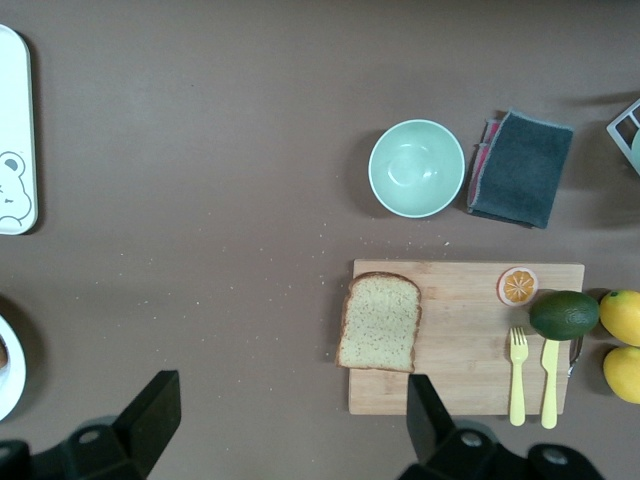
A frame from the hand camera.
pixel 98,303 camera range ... 558 mm
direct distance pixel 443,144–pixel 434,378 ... 338 mm
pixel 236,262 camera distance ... 550 mm
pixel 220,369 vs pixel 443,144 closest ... pixel 443,144
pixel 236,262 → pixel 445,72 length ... 384 mm
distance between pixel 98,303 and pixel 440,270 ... 494 mm
